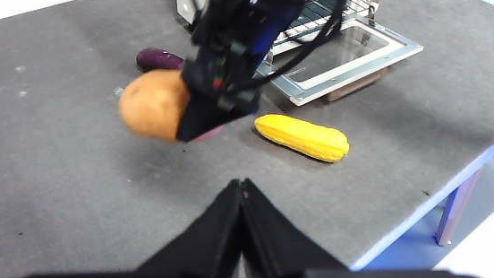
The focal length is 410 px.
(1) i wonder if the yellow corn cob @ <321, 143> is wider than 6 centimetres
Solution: No.
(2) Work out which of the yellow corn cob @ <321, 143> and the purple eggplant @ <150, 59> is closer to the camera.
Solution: The yellow corn cob.
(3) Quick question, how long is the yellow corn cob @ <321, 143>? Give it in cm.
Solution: 13.4 centimetres.
